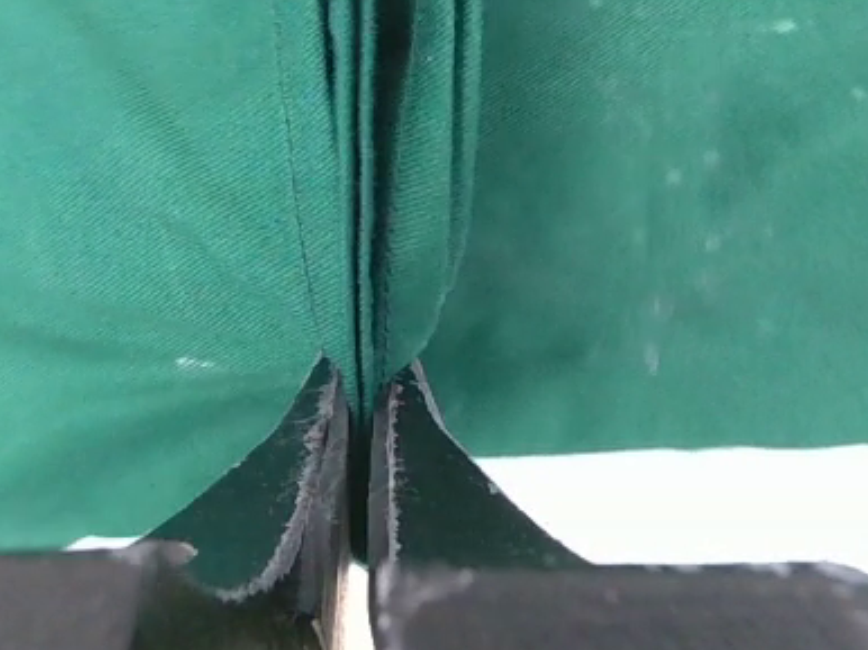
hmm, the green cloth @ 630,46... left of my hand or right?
right

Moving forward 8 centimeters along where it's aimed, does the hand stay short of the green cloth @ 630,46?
nope

